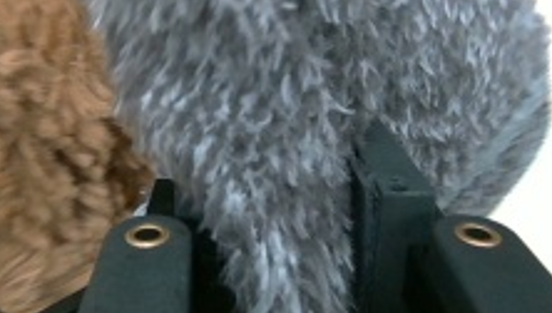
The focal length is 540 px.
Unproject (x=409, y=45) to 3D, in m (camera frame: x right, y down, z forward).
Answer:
(0.022, -0.019, 0.092)

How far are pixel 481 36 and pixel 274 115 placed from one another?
46 mm

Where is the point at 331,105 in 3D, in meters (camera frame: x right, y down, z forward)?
(0.008, -0.008, 0.080)

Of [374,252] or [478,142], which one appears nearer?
[374,252]

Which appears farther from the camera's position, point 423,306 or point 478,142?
point 478,142

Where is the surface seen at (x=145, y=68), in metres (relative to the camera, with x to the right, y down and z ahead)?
(-0.018, -0.012, 0.073)

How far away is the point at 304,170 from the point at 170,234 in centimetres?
2.0

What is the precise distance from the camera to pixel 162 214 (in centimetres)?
8.1

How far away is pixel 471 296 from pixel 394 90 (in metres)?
0.041

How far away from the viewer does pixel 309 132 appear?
0.251 feet

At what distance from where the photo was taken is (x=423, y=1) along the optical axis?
3.63 inches

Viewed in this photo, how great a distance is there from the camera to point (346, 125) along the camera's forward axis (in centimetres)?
8.3

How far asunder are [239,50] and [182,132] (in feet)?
0.045

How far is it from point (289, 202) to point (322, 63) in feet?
0.068

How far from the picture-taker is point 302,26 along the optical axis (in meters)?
0.077

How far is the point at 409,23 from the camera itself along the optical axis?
0.091 m

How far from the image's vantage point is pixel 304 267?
74 mm

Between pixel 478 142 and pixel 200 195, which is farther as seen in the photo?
pixel 478 142

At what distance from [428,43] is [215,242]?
0.165 ft

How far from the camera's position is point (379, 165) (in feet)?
0.262

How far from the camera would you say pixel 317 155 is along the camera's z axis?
7.7cm
